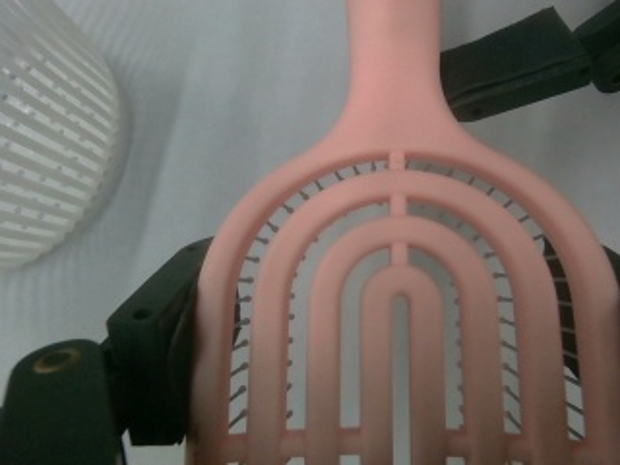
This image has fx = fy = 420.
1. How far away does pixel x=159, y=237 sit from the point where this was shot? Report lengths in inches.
Around 7.8 in.
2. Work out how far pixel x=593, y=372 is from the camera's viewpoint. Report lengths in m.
About 0.062 m from the camera.
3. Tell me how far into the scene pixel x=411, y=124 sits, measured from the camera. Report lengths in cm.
It's roughly 7.5 cm from the lens.
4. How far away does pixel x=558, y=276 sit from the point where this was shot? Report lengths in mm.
The depth is 69 mm.
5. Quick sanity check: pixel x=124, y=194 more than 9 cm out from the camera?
Yes.
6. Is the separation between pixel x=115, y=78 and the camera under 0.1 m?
No.
